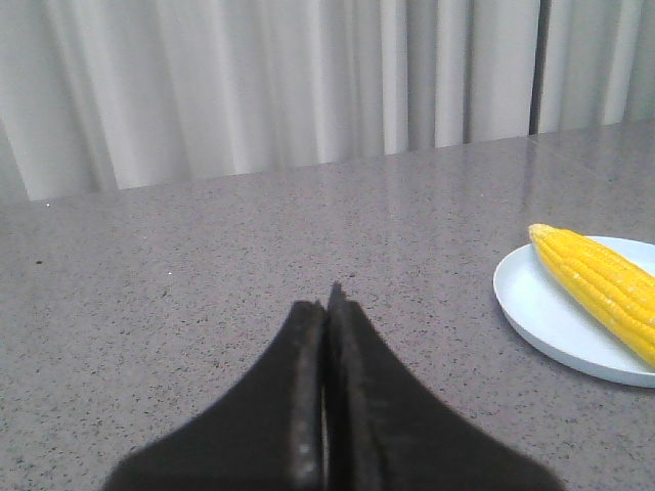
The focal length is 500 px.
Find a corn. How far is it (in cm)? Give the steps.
Location: (615, 291)
Opposite edges: (583, 305), (624, 258)
Apparent size = √((624 − 583)² + (305 − 258)²) = 62 px
Physical size ≈ 4.9 cm
Distance from the camera = focal length × physical size / apparent size = 500 × 4.9 / 62 = 39.5 cm
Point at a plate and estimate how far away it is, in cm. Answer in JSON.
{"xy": [544, 314], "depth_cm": 40.1}
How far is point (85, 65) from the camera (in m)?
0.689
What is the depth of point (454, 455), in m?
0.062
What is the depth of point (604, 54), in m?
0.800
